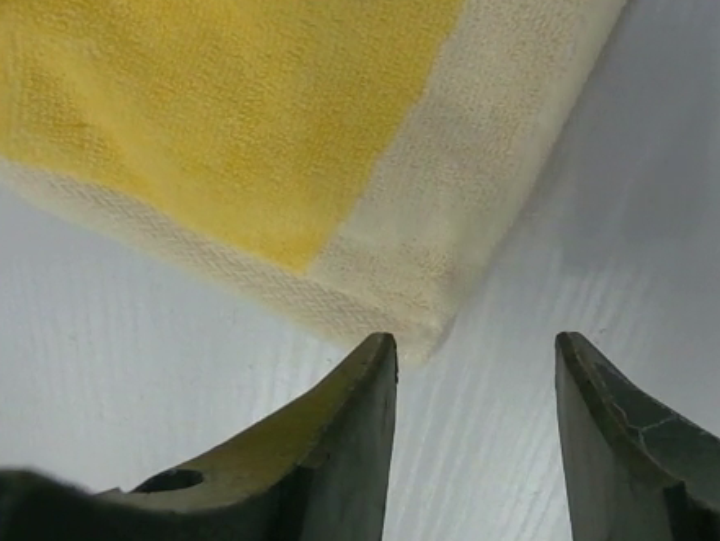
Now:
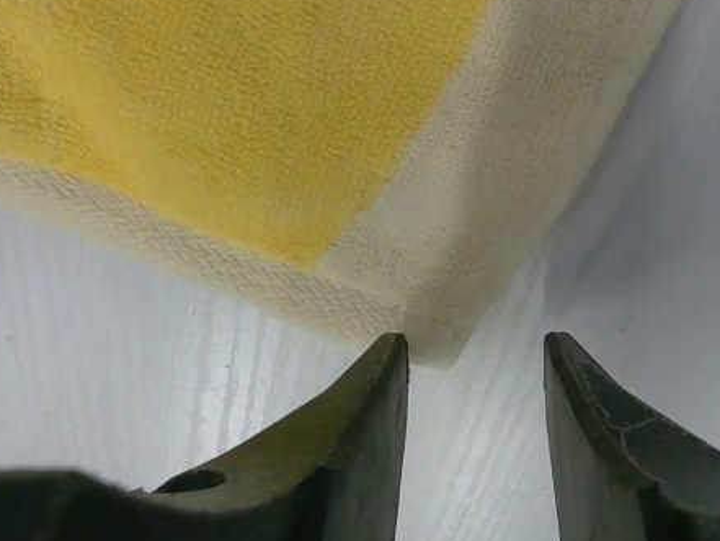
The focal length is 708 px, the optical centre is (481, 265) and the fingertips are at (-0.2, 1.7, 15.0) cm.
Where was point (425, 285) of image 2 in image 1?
[400, 290]
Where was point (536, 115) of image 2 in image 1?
[485, 140]
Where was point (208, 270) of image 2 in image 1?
[217, 272]
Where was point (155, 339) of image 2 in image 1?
[192, 340]
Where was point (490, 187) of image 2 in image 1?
[450, 202]
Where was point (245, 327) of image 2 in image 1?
[265, 331]
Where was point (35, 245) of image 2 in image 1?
[94, 255]
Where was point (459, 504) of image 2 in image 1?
[479, 505]
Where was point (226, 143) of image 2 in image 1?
[227, 162]
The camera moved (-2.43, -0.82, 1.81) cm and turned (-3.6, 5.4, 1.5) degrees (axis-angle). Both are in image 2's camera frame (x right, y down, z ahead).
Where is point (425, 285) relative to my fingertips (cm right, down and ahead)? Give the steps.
Same point in image 1: (400, 290)
Lens distortion: small
With the camera's turn undone = (400, 290) rotated by (3.6, -5.4, -1.5) degrees = (332, 249)
Shift in x = 332 - 425 = -93 px
Pixels from centre = 332 - 481 = -149 px
Depth = (focal length × move right - pixels from centre × move ahead) / shift = (708 × (-2.43) - (-149) × 1.81) / (-93) = (-1720.44 - (-269.69)) / (-93) = -1450.75 / (-93) = 15.6 cm
Right of the camera = (x - centre x) × depth / focal length = (425 - 481) × 15.6 / 708 = -1.2 cm
Down from the camera = (y - centre y) × depth / focal length = (285 - 265) × 15.6 / 708 = 0.4 cm
From the fingertips = (right, down, depth) - fingertips = (-1.2, 0.4, 15.6) - (-0.2, 1.7, 15.0) = (-1.0, -1.3, 0.6) cm
Between the fingers? maybe
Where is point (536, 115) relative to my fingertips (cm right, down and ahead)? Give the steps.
Same point in image 1: (485, 140)
Lens distortion: small
With the camera's turn undone = (485, 140) rotated by (3.6, -5.4, -1.5) degrees = (414, 94)
Shift in x = 414 - 536 = -122 px
Pixels from centre = 414 - 481 = -67 px
Depth = (focal length × move right - pixels from centre × move ahead) / shift = (708 × (-2.43) - (-67) × 1.81) / (-122) = (-1720.44 - (-121.27)) / (-122) = -1599.17 / (-122) = 13.1 cm
Right of the camera = (x - centre x) × depth / focal length = (536 - 481) × 13.1 / 708 = 1.0 cm
Down from the camera = (y - centre y) × depth / focal length = (115 - 265) × 13.1 / 708 = -2.8 cm
From the fingertips = (right, down, depth) - fingertips = (1.0, -2.8, 13.1) - (-0.2, 1.7, 15.0) = (1.2, -4.5, -1.9) cm
Between the fingers? no
